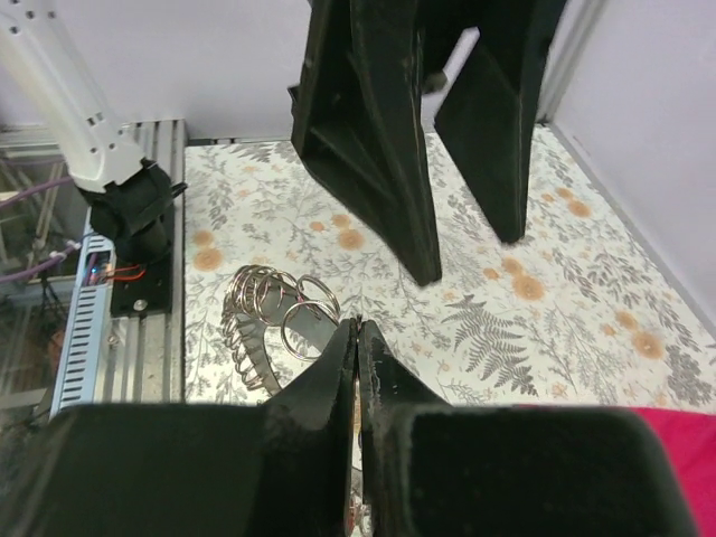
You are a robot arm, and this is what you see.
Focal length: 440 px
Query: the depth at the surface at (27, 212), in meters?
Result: 0.612
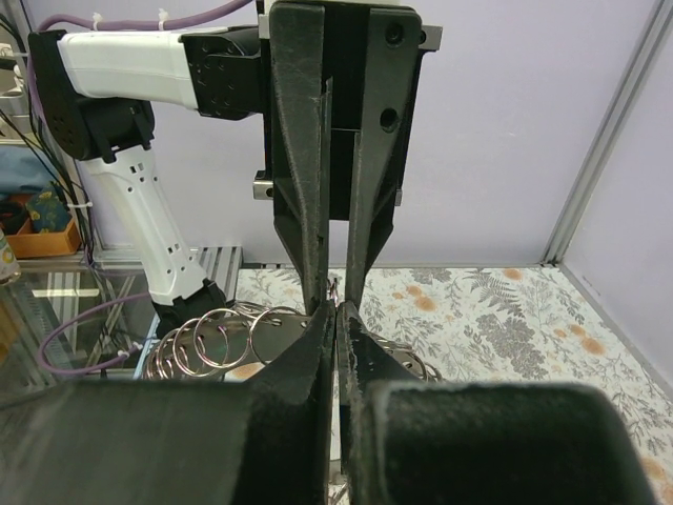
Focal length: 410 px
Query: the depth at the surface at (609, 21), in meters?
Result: 0.691
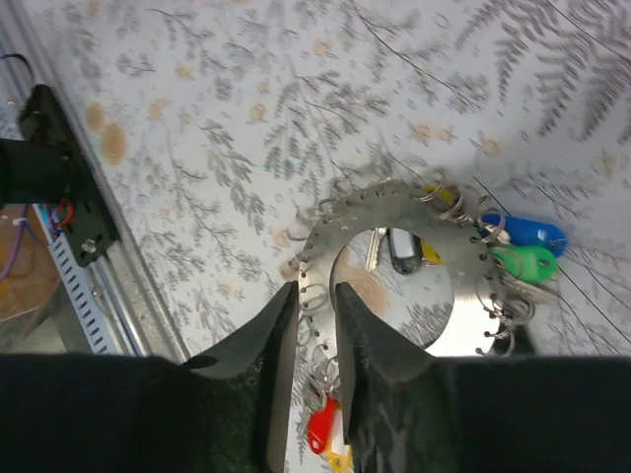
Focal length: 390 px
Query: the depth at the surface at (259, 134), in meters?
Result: 0.300
